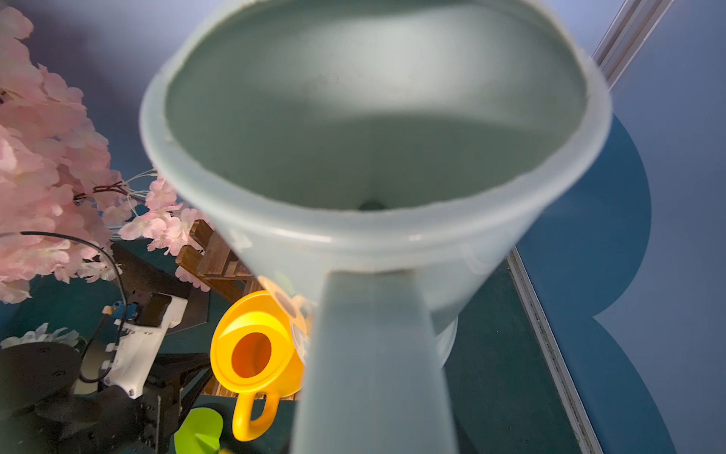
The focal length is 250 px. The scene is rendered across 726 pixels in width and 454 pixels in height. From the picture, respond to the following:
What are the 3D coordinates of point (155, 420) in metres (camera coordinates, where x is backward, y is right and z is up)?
(-0.259, -0.211, -0.194)

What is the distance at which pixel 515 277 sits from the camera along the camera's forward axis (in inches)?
22.83

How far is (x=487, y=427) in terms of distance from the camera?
434 mm

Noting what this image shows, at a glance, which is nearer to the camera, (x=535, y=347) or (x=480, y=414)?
(x=480, y=414)

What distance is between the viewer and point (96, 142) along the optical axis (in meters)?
0.290

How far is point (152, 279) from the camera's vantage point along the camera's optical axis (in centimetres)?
47.7

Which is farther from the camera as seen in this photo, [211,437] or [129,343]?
[211,437]

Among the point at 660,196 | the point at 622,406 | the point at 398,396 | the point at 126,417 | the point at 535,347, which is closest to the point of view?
the point at 398,396

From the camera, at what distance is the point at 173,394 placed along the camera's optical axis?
0.896ft

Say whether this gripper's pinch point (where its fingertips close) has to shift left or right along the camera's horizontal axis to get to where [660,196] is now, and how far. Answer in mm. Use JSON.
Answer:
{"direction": "right", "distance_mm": 392}

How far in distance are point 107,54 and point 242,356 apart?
41.6 centimetres

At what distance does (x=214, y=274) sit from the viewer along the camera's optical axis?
1.055ft

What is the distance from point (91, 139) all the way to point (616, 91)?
704 millimetres

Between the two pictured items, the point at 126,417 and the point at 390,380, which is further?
the point at 126,417

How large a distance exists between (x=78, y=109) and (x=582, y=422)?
0.851m

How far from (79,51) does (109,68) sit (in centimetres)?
3.0

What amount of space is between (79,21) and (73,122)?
0.500ft

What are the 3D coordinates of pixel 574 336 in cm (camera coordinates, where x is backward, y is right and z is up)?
(-49.1, 41.0, -21.9)

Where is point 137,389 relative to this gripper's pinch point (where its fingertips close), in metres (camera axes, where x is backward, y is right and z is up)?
(-0.155, -0.222, -0.109)

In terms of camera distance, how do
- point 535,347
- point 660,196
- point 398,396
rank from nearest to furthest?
point 398,396, point 660,196, point 535,347

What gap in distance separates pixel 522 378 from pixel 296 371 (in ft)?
1.420

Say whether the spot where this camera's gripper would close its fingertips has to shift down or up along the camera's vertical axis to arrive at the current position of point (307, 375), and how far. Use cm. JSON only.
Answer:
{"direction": "up", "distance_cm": 2.6}

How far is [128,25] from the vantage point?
0.325 m

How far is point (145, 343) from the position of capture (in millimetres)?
268

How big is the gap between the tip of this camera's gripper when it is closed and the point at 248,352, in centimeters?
24.8

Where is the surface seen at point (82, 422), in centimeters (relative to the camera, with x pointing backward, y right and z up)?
(-21.5, -23.6, -16.2)

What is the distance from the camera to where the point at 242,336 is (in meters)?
0.286
